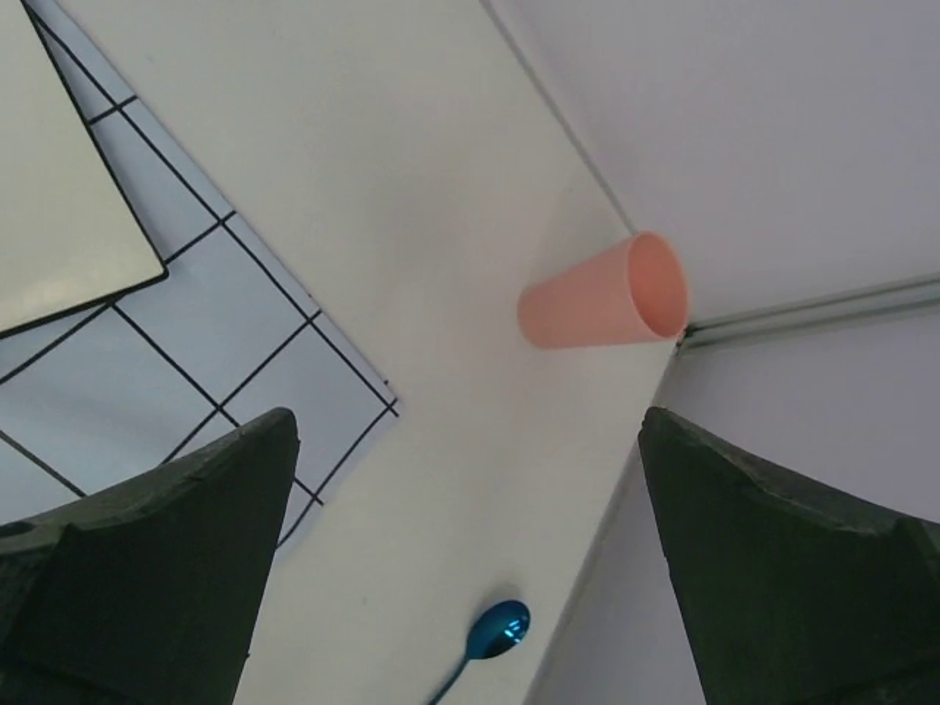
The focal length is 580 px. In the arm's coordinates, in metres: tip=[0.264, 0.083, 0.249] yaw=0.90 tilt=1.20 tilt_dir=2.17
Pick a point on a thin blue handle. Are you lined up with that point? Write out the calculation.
Thin blue handle: at (464, 660)
Going straight down, the gripper lands at: (210, 446)
Offset right in the image ≈ 0.194 m
Offset up in the image ≈ -0.154 m
Image right, in the arm's axes = (cos(yaw), sin(yaw)) = (cos(0.90), sin(0.90)) = (0.622, 0.783)
Image up, in the arm's axes = (-sin(yaw), cos(yaw)) = (-0.783, 0.622)
Move = offset right * image right + offset up * image up = 0.194 * (0.622, 0.783) + (-0.154) * (-0.783, 0.622) = (0.241, 0.056) m
Target = tip + move = (0.264, 0.083) + (0.241, 0.056) = (0.505, 0.139) m
Distance to move = sqrt(0.241^2 + 0.056^2) = 0.247 m
Lined up (within 0.02 m)? 0.247 >= 0.02, so no
